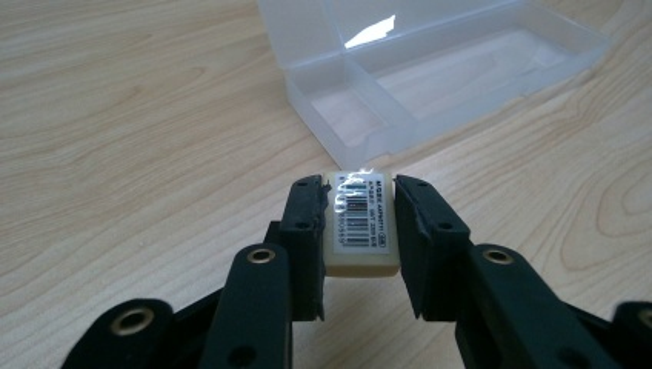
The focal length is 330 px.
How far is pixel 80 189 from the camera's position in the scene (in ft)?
0.537

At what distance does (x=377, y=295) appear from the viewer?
0.444 ft

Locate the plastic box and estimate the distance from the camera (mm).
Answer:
(431,76), 228 mm

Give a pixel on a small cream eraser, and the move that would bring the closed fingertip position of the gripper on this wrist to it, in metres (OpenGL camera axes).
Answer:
(362, 231), offset (0.000, -0.005, 0.021)

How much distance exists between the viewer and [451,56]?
24.3 cm

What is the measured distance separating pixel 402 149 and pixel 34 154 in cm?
19.8

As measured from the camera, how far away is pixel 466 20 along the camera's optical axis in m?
0.245

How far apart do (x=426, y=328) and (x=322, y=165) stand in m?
0.091

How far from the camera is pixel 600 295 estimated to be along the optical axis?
0.137m

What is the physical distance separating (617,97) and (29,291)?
33.7 cm

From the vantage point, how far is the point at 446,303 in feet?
0.252

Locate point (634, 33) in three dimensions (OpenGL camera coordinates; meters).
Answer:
(0.249, 0.123, -0.269)

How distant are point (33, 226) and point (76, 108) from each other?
8.3 cm

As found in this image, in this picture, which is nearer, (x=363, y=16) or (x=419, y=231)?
(x=419, y=231)

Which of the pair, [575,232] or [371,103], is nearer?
[575,232]

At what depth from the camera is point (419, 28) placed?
0.230m

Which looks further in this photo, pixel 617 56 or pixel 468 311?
pixel 617 56

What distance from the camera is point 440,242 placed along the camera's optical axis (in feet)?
0.240

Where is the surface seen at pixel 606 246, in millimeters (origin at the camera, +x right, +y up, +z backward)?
(128, -28, -151)
